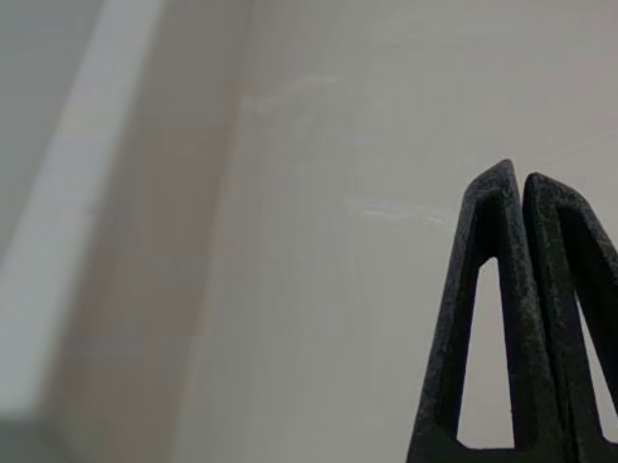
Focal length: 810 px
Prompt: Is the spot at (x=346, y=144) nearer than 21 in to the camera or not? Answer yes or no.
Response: yes

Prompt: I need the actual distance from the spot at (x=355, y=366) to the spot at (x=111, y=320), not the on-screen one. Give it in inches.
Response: 2.4 in

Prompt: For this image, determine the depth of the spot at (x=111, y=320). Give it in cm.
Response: 17.2 cm

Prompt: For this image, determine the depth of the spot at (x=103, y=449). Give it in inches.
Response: 6.5 in

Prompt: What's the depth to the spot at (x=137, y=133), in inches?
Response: 7.5 in

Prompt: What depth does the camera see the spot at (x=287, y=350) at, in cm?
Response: 20.8 cm

